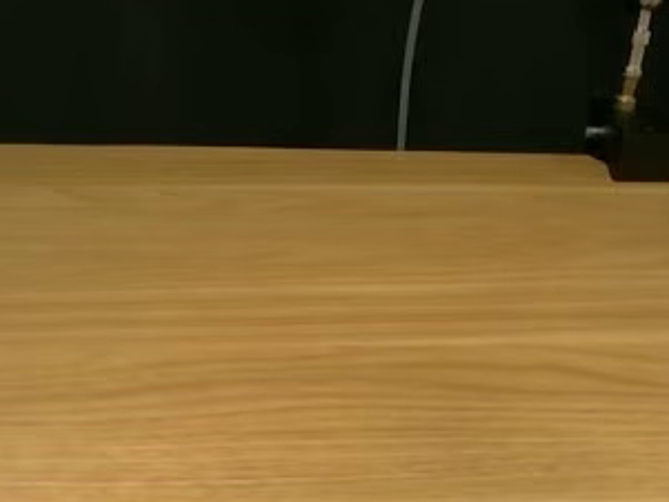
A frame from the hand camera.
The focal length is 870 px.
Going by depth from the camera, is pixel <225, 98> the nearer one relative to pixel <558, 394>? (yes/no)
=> no
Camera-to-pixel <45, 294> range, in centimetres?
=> 42.6
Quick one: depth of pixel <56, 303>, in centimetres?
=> 41.8
